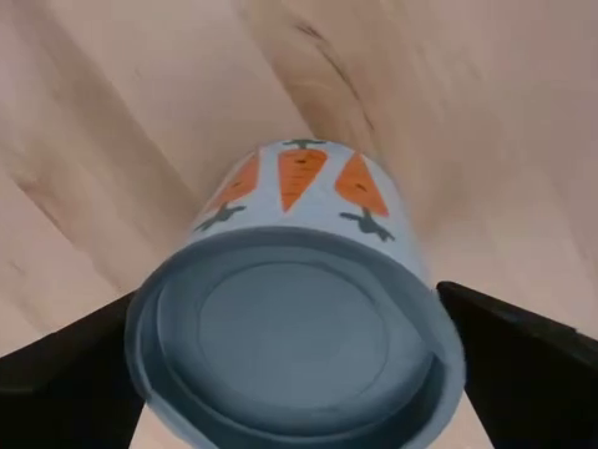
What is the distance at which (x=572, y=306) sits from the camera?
5.26 inches

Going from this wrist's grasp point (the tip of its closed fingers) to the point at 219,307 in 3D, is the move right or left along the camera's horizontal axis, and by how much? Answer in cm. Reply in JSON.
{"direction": "left", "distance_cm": 1.8}

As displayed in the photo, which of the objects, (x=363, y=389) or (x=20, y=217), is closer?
(x=363, y=389)

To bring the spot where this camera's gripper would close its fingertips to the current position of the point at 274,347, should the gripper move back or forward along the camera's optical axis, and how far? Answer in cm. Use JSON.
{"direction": "back", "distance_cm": 2.4}

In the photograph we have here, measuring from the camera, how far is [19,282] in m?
0.147

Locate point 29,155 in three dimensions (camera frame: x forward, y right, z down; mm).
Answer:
(122, -86, -22)

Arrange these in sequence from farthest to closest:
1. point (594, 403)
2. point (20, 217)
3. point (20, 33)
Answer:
point (20, 217), point (20, 33), point (594, 403)

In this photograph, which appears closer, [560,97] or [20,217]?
[560,97]

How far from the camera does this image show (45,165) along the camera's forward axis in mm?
124

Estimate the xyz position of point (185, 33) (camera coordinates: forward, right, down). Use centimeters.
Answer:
(10.4, -3.0, -5.0)

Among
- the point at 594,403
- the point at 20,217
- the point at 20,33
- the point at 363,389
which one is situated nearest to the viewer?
the point at 594,403

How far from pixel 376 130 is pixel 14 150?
0.112 meters

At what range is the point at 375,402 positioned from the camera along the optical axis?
0.283 feet

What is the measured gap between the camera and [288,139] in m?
0.115

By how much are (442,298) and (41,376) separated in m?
0.089

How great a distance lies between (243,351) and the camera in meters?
0.086

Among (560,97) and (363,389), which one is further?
(560,97)

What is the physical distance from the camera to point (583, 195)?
11.7cm

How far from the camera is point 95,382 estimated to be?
0.222ft

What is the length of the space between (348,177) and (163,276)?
4.4cm

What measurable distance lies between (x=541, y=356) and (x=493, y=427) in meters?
0.023

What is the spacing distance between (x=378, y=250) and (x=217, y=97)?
0.225 feet

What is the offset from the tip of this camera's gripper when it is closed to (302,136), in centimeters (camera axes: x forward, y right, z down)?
(0.5, -0.1, -4.4)

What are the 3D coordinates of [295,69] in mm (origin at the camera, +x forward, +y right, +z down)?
(107, -1, -41)

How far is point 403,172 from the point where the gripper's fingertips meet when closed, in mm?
44

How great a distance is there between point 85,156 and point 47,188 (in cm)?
2.0

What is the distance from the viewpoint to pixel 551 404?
0.235 ft
